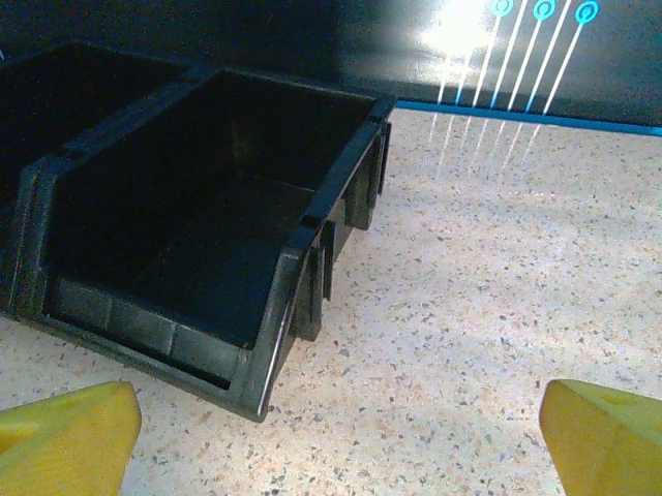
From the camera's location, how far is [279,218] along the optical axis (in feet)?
0.881

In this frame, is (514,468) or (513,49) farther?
(513,49)

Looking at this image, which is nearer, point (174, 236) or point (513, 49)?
point (174, 236)

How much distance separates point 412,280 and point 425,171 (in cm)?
11.9

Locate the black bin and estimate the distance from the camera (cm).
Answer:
[208, 238], 25.3 cm

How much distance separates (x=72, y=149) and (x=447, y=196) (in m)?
0.234

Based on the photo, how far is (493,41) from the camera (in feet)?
1.261

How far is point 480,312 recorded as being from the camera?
0.225m

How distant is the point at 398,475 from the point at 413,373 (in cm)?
4.8

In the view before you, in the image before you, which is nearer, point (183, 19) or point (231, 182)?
point (231, 182)

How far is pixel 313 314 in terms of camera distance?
190 millimetres

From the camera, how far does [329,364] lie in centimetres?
19.9

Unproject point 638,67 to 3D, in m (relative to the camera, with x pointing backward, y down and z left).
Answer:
(-0.381, -0.176, -0.291)

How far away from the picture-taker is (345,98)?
0.239 m

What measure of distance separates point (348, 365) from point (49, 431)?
14.4 cm

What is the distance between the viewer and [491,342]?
0.693ft

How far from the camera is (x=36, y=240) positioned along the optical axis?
6.46 inches

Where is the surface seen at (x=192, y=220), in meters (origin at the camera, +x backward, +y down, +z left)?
(-0.264, -0.021, 0.091)
